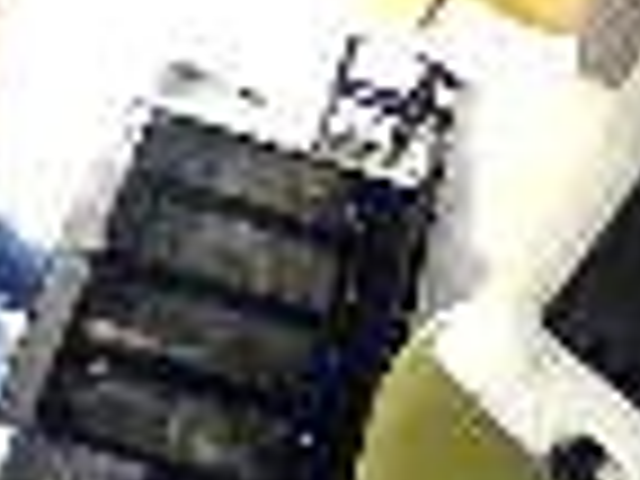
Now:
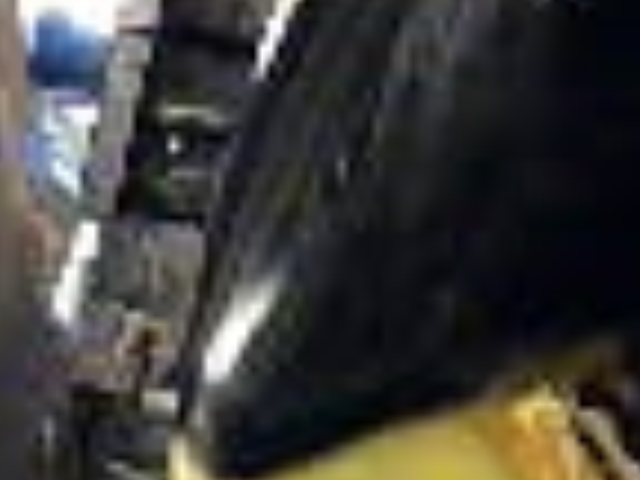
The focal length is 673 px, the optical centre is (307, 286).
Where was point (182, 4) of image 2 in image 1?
[126, 232]
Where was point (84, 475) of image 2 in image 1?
out of view
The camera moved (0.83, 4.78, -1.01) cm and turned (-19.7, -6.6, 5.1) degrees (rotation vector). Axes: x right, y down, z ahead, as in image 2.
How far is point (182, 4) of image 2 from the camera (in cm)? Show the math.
Match in image 1: (126, 232)
Lens distortion: too large to triangulate
Estimated depth ~ 340.5 cm
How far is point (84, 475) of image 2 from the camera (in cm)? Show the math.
Match in image 1: out of view, so can't triangulate
Estimated depth ~ 536.3 cm
